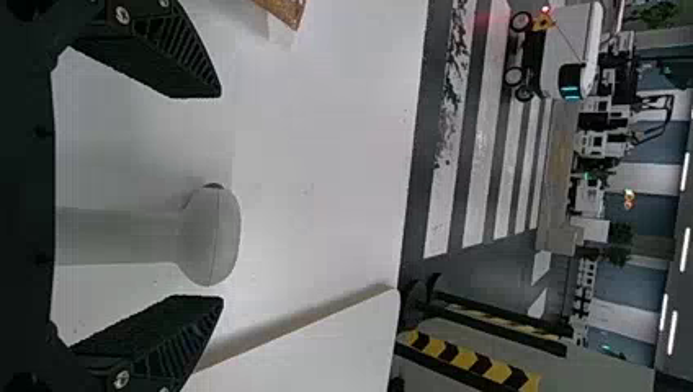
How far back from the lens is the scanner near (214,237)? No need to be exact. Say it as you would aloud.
Twenty-one centimetres.
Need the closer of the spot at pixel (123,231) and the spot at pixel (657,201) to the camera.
The spot at pixel (123,231).
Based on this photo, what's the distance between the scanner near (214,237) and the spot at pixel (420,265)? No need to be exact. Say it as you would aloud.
Two hundred thirty centimetres.
